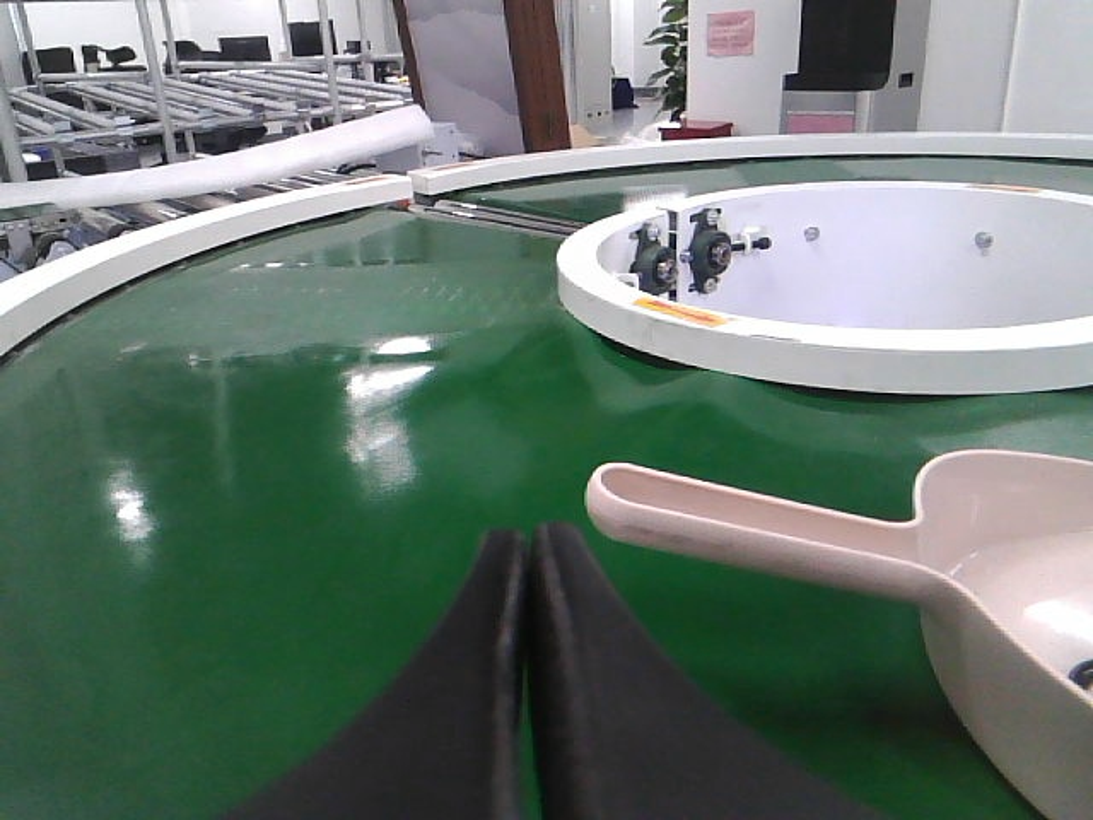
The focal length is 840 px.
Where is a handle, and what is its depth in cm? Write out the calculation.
Pixel: (639, 504)
Endpoints: (585, 496), (919, 563)
Size in the image = sqrt((919 - 585)^2 + (563 - 496)^2) = 341 px
Physical size: about 12.1 cm
Distance from the camera = focal length * physical size / size in the image = 840 * 12.1 / 341 = 29.8 cm
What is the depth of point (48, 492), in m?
0.505
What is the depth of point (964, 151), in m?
1.468
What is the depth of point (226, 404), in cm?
61.7
